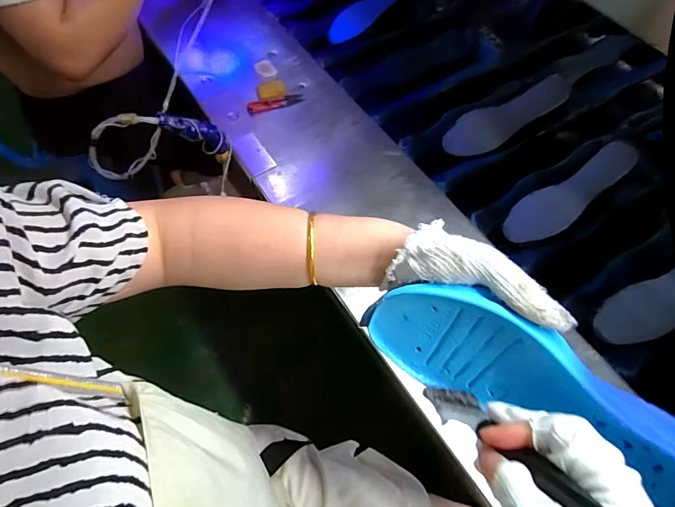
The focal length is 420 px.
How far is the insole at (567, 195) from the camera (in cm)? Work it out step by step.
Edges: (505, 237), (638, 153)
Actual span parallel to the image plane ~ 24.8 cm
Span in the image = sqrt((638 - 505)**2 + (237 - 153)**2) = 157 px
Depth = focal length * actual span / span in the image = 420 * 24.8 / 157 = 66.3 cm
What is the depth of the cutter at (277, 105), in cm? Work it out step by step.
Edges: (246, 109), (302, 96)
Actual span parallel to the image plane ~ 10.3 cm
Span in the image = sqrt((302 - 246)**2 + (109 - 96)**2) = 57 px
Depth = focal length * actual span / span in the image = 420 * 10.3 / 57 = 75.9 cm
